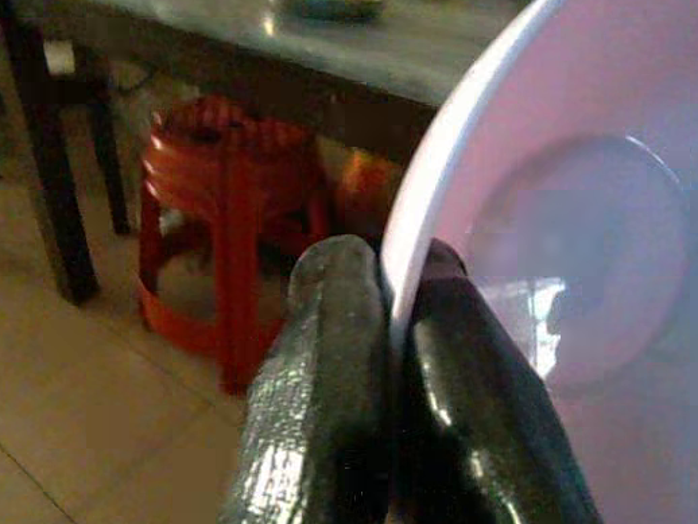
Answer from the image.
In the real scene, the surface at (654, 377) and the surface at (584, 301) are separated by 31 millimetres, point to point.
From the camera's viewpoint, the farther of the surface at (456, 328) and the surface at (674, 142) is the surface at (674, 142).
Depth comparison of the surface at (584, 301) and the surface at (458, 342): the farther is the surface at (584, 301).
Comparing the surface at (617, 398) and the surface at (142, 278), the smaller distance from the camera belongs to the surface at (617, 398).
